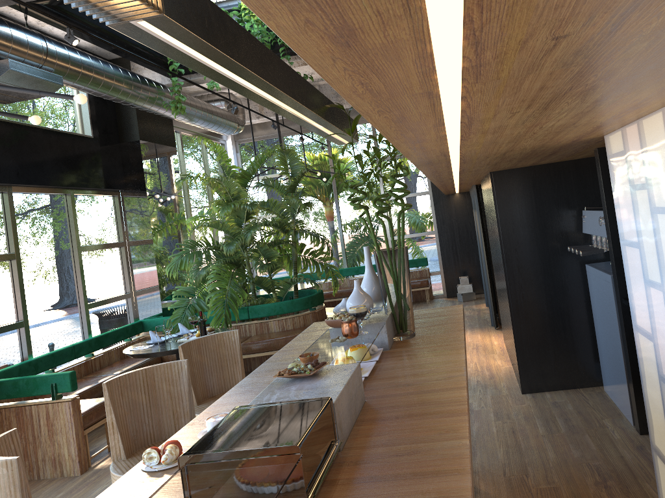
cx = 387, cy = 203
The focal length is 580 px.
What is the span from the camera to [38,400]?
486 cm

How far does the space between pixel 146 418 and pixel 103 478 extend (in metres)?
2.04

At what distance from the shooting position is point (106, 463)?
4.92m

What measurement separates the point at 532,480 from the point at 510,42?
3339 mm

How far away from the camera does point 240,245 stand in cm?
781

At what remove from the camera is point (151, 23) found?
4.70 ft

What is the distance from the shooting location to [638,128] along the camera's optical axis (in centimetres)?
259

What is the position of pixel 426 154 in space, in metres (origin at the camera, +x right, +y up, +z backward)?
(0.19, 0.24, -2.81)

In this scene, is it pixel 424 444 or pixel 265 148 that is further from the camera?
pixel 265 148

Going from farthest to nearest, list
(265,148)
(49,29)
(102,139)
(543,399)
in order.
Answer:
(265,148)
(102,139)
(49,29)
(543,399)

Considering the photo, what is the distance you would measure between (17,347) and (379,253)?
4.66 metres

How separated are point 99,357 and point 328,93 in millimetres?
6198

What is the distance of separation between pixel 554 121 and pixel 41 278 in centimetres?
613

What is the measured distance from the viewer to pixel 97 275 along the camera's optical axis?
7263 millimetres

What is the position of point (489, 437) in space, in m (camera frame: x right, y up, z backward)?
(0.77, -1.77, -4.34)

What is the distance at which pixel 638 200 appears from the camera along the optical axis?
2.74 meters

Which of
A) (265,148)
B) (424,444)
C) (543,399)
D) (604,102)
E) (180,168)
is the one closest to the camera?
(424,444)

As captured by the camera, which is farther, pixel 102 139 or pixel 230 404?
pixel 102 139

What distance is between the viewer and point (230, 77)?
79.1 inches

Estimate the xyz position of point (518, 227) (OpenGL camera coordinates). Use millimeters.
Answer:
(1182, -226, -5199)

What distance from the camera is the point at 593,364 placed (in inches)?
201

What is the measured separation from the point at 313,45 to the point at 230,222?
301 inches

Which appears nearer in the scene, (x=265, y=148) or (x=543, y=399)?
(x=543, y=399)
